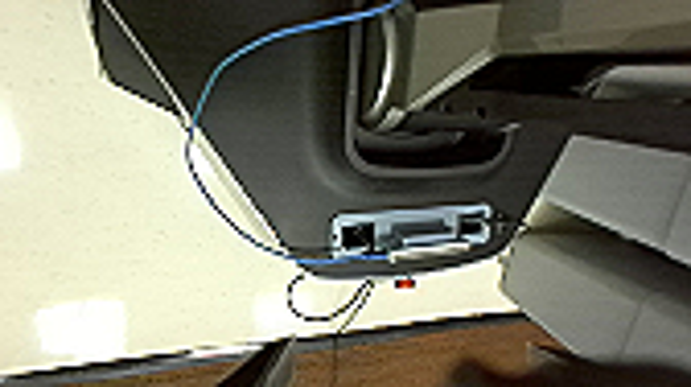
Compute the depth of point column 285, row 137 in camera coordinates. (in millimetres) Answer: 378 mm, roughly.
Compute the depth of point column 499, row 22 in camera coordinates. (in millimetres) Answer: 231 mm, roughly.
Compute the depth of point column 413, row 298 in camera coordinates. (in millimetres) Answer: 993 mm, roughly.
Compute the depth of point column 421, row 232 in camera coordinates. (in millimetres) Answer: 451 mm, roughly.
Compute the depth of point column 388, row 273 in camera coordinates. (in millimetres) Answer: 448 mm, roughly.
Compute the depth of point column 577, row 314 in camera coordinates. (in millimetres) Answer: 862 mm, roughly.
